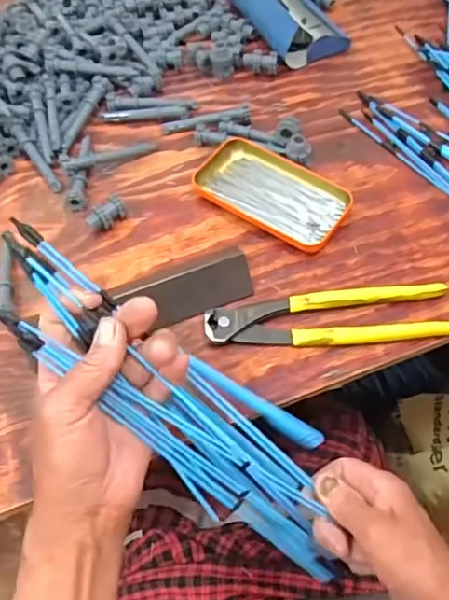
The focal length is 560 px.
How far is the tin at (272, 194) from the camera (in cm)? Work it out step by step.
Endpoints: (207, 158), (338, 228)
Physical size ≈ 14.0 cm
Size in the image = √((338 − 207)² + (228 − 158)²) = 149 px
Distance from the camera = focal length × physical size / size in the image = 560 × 14.0 / 149 = 52.6 cm
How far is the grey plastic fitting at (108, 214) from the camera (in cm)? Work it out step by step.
Endpoints: (88, 226), (124, 204)
Physical size ≈ 4.0 cm
Size in the image = √((124 − 88)² + (226 − 204)²) = 42 px
Distance from the camera = focal length × physical size / size in the image = 560 × 4.0 / 42 = 53.3 cm
